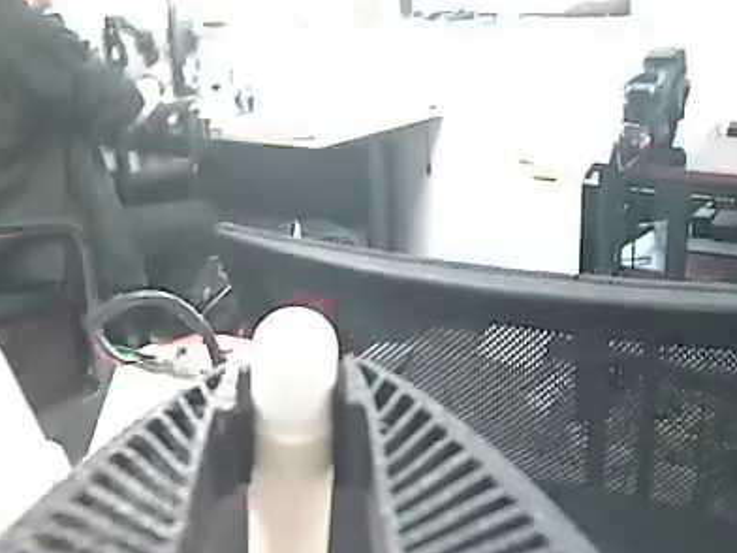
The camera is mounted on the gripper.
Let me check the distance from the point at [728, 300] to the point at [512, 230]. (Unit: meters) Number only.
1.85
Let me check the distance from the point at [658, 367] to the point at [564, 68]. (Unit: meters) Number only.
1.75
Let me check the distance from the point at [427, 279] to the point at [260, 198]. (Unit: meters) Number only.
1.84
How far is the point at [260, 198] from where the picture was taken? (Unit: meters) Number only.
2.37
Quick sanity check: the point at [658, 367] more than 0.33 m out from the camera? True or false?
true
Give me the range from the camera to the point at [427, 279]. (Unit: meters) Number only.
0.58
